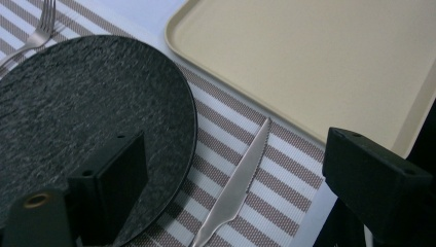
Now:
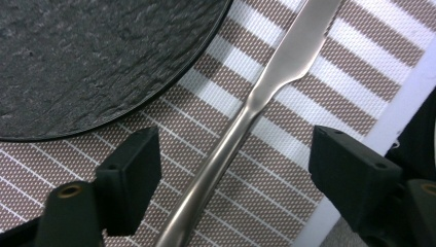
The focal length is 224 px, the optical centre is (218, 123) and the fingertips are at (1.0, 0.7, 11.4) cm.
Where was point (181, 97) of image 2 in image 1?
[156, 231]
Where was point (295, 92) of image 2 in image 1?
[230, 228]
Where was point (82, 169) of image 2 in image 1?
out of view
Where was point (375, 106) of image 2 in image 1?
[284, 239]
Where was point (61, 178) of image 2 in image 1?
out of view
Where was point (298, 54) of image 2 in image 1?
[230, 203]
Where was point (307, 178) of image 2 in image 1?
out of view
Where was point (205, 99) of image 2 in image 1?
[171, 233]
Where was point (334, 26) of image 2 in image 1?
[253, 185]
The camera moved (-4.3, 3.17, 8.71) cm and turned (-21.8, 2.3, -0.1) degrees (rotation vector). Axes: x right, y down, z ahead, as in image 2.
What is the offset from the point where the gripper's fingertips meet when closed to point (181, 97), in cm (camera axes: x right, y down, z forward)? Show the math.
Same point in image 1: (156, 231)
Lens distortion: small
With the camera's turn undone = (156, 231) rotated by (21.8, -2.3, 0.1) degrees = (153, 139)
Shift in y = 139 - 97 = 42 px
Pixels from centre = 139 - 123 = 16 px
Depth = (focal length · move down - pixels from centre · move ahead) / shift = (224 · 3.17 - 16 · 8.71) / 42 = (710.08 - 139.36) / 42 = 570.72 / 42 = 13.6 cm
Right of the camera = (x - centre x) · depth / focal length = (181 - 218) · 13.6 / 224 = -2.2 cm
Down from the camera = (y - centre y) · depth / focal length = (97 - 123) · 13.6 / 224 = -1.6 cm
Offset = (right, down, depth) - fingertips = (-2.2, -1.6, 13.6) - (1.0, 0.7, 11.4) = (-3.2, -2.3, 2.2) cm
Between the fingers? no
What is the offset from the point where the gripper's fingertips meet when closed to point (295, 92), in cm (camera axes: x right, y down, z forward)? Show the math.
Same point in image 1: (230, 228)
Lens distortion: small
With the camera's turn undone = (230, 228) rotated by (21.8, -2.3, 0.1) degrees = (220, 136)
Shift in x = 220 - 295 = -75 px
Pixels from centre = 220 - 218 = 2 px
Depth = (focal length · move right - pixels from centre · move ahead) / shift = (224 · (-4.3) - 2 · 8.71) / (-75) = (-963.2 - 17.42) / (-75) = -980.62 / (-75) = 13.1 cm
Right of the camera = (x - centre x) · depth / focal length = (295 - 218) · 13.1 / 224 = 4.5 cm
Down from the camera = (y - centre y) · depth / focal length = (92 - 123) · 13.1 / 224 = -1.8 cm
Offset = (right, down, depth) - fingertips = (4.5, -1.8, 13.1) - (1.0, 0.7, 11.4) = (3.5, -2.5, 1.7) cm
Between the fingers? no
